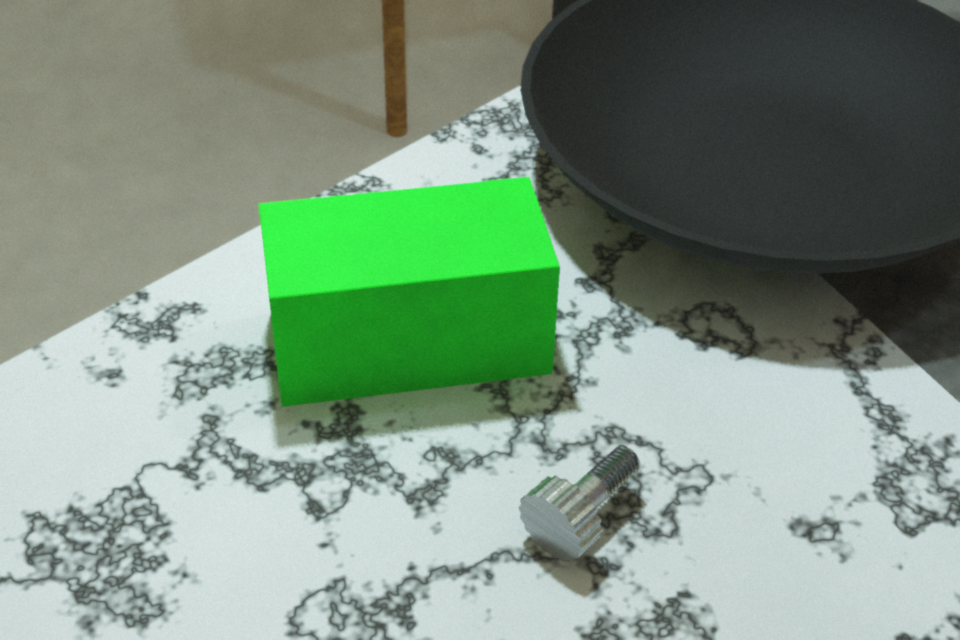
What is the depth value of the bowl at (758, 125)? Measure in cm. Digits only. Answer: 45.6
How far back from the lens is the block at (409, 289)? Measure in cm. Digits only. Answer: 34.7
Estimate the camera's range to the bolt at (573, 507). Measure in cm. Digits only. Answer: 32.1
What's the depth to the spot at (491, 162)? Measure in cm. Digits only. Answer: 44.7
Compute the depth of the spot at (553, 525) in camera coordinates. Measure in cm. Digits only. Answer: 32.5
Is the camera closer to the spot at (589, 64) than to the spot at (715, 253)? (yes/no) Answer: No
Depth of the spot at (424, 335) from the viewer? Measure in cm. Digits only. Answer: 35.9
